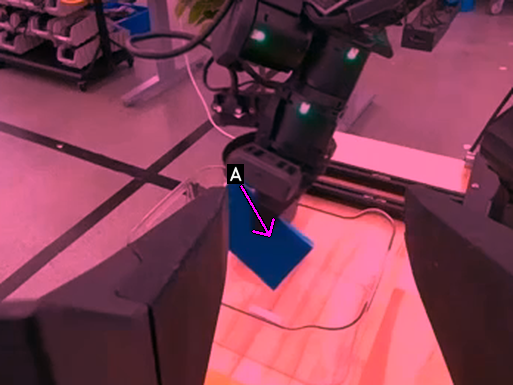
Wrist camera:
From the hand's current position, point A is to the left.
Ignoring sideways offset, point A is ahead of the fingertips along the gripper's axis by 310 mm.
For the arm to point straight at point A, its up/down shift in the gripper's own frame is 204 mm down.
